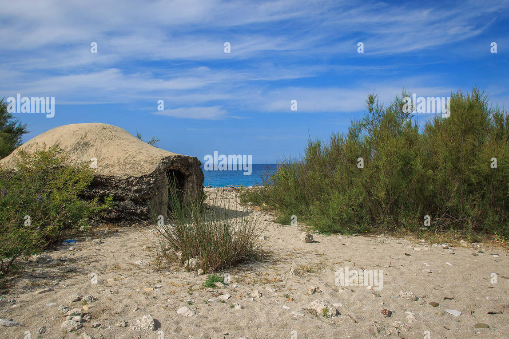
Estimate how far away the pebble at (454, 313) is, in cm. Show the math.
Edge pixels: (444, 310), (461, 314)
Real size ≈ 16.7 cm
Size in pixels = √((461 − 444)² + (314 − 310)²) = 17 px
Focal length ≈ 330 px
Distance = focal length × real size ÷ size in pixels = 330 × 16.7 ÷ 17 = 324.2 cm
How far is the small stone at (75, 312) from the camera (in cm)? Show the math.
Edge pixels: (64, 314), (83, 314)
Real size ≈ 18.3 cm
Size in pixels = 83 − 64 = 19 px
Distance = focal length × real size ÷ size in pixels = 330 × 18.3 ÷ 19 = 317.8 cm
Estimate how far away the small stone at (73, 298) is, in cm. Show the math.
Edge pixels: (66, 299), (82, 296)
Real size ≈ 16.8 cm
Size in pixels = √((82 − 66)² + (299 − 296)²) = 16 px
Distance = focal length × real size ÷ size in pixels = 330 × 16.8 ÷ 16 = 346.5 cm
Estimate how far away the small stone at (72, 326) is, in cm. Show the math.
Edge pixels: (61, 328), (81, 323)
Real size ≈ 17.9 cm
Size in pixels = √((81 − 61)² + (328 − 323)²) = 21 px
Distance = focal length × real size ÷ size in pixels = 330 × 17.9 ÷ 21 = 281.3 cm
